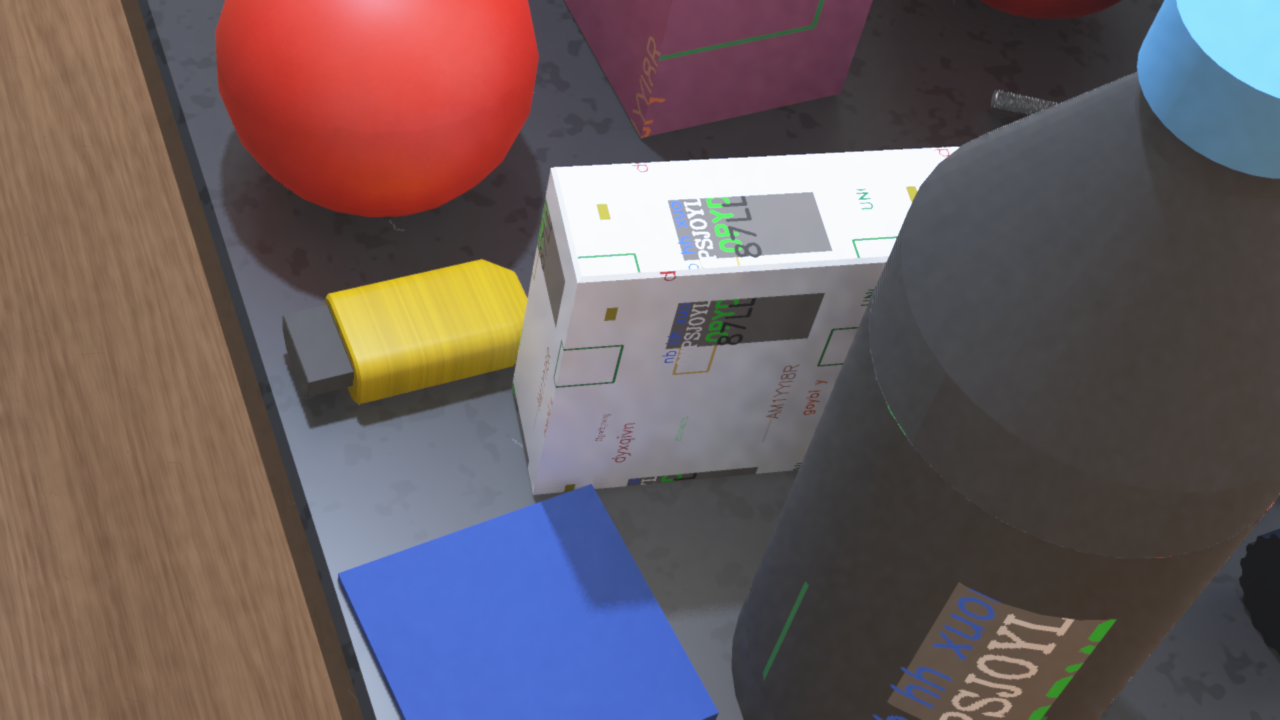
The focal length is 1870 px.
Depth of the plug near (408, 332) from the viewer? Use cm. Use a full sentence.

The photo places the plug near (408, 332) at a depth of 39.4 cm.

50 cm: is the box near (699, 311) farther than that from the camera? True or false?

False

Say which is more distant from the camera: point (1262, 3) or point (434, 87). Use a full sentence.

Between point (1262, 3) and point (434, 87), the one lying at greater depth is point (434, 87).

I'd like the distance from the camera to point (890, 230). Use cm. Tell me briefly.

The camera depth at point (890, 230) is 35.2 cm.

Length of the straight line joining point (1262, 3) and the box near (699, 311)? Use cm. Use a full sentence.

The distance from point (1262, 3) to the box near (699, 311) is 13.7 cm.

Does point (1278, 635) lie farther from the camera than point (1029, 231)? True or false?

True

